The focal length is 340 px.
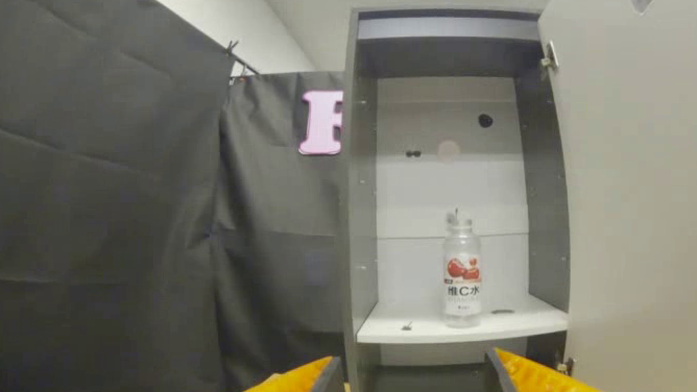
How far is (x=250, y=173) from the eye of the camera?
1205 millimetres

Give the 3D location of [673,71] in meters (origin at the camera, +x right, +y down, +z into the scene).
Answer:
(0.288, -0.128, 0.171)

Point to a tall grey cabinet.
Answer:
(456,219)

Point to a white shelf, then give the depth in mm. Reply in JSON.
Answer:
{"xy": [428, 329], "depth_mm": 478}

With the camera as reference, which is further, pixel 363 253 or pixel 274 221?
pixel 274 221

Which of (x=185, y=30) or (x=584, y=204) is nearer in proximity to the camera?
(x=584, y=204)

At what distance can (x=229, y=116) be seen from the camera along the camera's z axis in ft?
4.249

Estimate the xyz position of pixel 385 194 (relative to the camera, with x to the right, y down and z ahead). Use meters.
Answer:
(0.083, -0.004, 0.751)

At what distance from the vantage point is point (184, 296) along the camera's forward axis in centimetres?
96.0

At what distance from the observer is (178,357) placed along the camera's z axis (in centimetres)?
85.4

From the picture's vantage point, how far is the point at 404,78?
2.601 ft

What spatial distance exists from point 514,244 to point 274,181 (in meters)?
0.859

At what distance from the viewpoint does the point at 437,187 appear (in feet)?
2.396

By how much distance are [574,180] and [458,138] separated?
1.197 feet

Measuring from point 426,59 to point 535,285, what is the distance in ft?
1.993

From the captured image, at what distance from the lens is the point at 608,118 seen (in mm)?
302

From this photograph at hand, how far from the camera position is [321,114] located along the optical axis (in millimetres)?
1340

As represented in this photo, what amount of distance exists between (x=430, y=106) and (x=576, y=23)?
45.1cm

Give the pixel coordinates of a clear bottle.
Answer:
[462,268]

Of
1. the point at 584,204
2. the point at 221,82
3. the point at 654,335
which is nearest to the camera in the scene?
the point at 654,335
